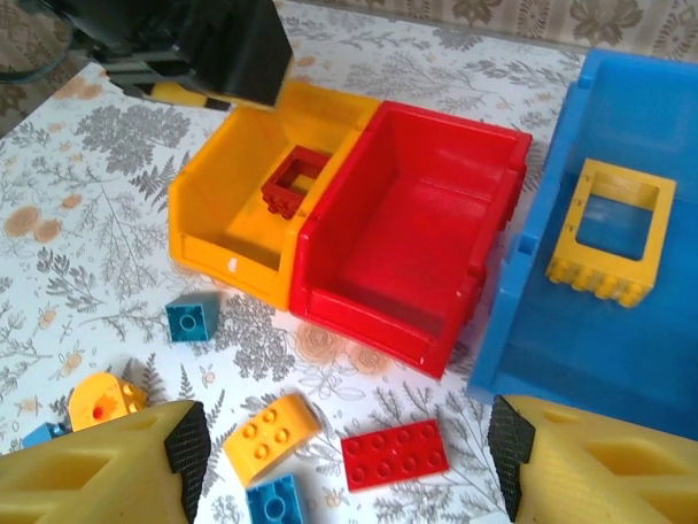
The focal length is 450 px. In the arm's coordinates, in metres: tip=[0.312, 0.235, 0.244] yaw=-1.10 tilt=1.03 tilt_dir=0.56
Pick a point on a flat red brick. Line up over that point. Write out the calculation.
Flat red brick: pixel (395, 452)
Spot straight below the gripper: (404, 502)
Gap right in the image: about -0.002 m
Gap up in the image: about 0.026 m
Image right, in the arm's axes = (cos(yaw), sin(yaw)) = (cos(-1.10), sin(-1.10)) = (0.454, -0.891)
Image up, in the arm's axes = (-sin(yaw), cos(yaw)) = (0.891, 0.454)
Move = gap right * image right + gap up * image up = -0.002 * (0.454, -0.891) + 0.026 * (0.891, 0.454) = (0.022, 0.014) m
New position = tip + move = (0.312, 0.235) + (0.022, 0.014) = (0.334, 0.249) m
Distance to move = sqrt(0.022^2 + 0.014^2) = 0.026 m
Lined up before moving (within 0.02 m)? 0.026 >= 0.02, so no
